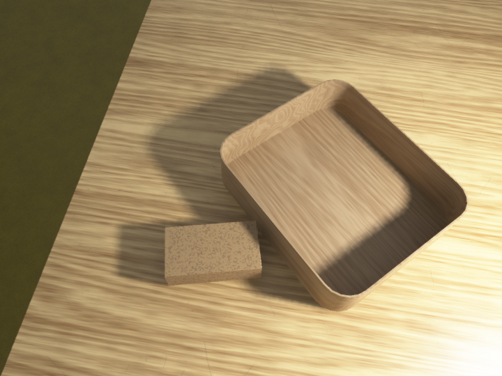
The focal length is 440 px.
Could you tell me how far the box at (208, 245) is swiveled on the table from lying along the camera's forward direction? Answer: 82 degrees
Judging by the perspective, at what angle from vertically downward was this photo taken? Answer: 29 degrees
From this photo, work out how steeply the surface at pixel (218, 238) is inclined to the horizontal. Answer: 0 degrees
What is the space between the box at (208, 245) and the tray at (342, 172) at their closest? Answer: 0.7 cm
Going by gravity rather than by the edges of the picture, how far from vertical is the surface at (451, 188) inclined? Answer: 0 degrees
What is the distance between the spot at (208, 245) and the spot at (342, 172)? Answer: 29.2 cm
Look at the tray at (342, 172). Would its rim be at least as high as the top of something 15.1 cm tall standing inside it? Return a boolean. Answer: False
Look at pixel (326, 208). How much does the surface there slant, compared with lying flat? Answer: 0 degrees
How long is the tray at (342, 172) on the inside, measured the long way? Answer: 33.2 cm
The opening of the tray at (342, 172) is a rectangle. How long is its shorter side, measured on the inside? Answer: 28.5 cm
